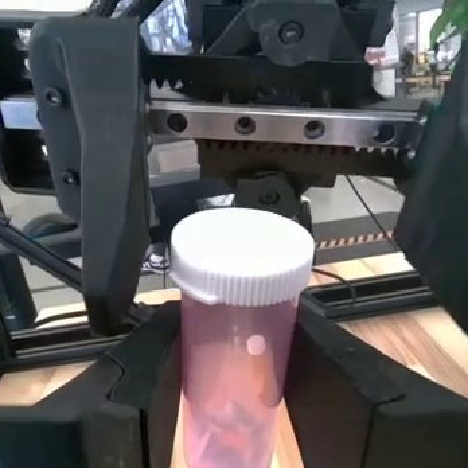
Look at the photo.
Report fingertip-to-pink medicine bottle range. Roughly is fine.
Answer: The pink medicine bottle is 3 cm away.
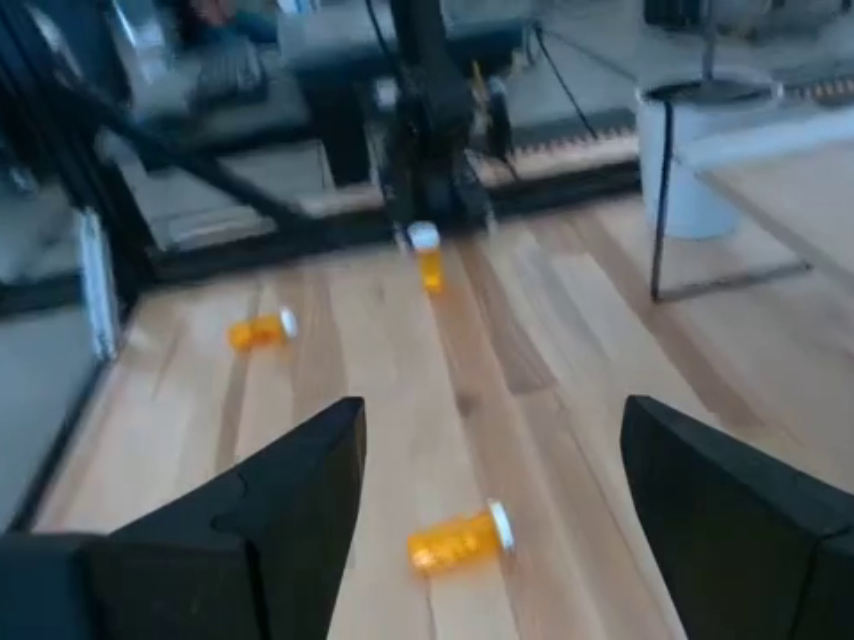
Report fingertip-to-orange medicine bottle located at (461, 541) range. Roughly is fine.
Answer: The orange medicine bottle located at (461, 541) is 27 cm away.
